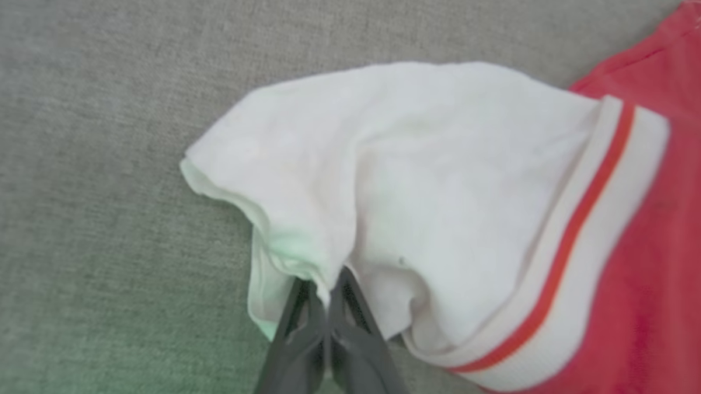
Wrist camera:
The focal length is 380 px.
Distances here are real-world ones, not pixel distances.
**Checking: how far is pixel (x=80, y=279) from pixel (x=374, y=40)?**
118 mm

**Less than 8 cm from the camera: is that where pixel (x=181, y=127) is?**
No

